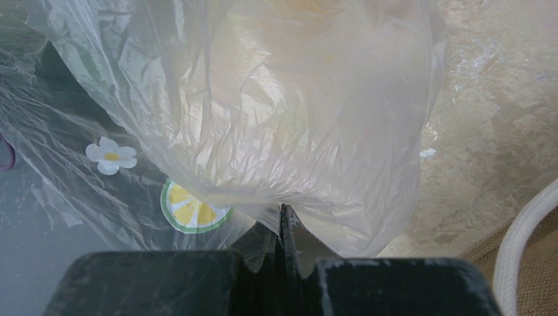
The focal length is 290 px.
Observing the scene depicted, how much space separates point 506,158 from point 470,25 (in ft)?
0.45

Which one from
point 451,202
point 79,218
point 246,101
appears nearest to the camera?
point 246,101

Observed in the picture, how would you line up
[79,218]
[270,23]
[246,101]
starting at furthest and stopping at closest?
[79,218], [270,23], [246,101]

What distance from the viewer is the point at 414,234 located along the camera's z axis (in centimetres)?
32.1

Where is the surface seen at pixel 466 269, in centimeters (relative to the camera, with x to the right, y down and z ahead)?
(2.1, 1.3, 3.3)

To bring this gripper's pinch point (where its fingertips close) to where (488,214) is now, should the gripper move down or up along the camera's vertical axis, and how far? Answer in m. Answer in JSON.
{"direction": "down", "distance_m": 0.029}

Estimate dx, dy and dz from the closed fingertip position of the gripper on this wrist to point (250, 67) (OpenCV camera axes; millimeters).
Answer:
(-28, -109, 102)

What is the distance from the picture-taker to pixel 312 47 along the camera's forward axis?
10.47 inches

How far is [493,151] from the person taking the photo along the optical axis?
285 millimetres

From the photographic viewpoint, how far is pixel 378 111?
0.27m

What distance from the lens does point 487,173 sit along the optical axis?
290 millimetres

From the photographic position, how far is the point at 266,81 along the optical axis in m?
0.25

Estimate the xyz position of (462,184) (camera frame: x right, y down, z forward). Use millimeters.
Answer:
(188, 23, 298)

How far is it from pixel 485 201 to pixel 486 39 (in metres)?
0.16

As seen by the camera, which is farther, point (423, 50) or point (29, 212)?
point (29, 212)

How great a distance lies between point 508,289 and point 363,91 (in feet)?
0.59

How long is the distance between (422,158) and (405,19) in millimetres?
144

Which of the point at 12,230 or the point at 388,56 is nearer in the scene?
the point at 388,56

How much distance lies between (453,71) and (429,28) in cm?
4.9

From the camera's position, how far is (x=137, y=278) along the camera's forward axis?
0.105ft

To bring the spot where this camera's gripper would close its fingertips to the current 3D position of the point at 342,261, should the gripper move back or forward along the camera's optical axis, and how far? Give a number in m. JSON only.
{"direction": "back", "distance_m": 0.114}

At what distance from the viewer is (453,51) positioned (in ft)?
0.91

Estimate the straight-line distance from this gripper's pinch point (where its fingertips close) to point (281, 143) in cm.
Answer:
9.2

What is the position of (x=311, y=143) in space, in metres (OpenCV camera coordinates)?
(0.022, -0.015, 0.234)

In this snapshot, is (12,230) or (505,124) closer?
(505,124)

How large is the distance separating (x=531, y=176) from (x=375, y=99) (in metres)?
0.18

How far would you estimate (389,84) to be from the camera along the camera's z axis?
10.72 inches
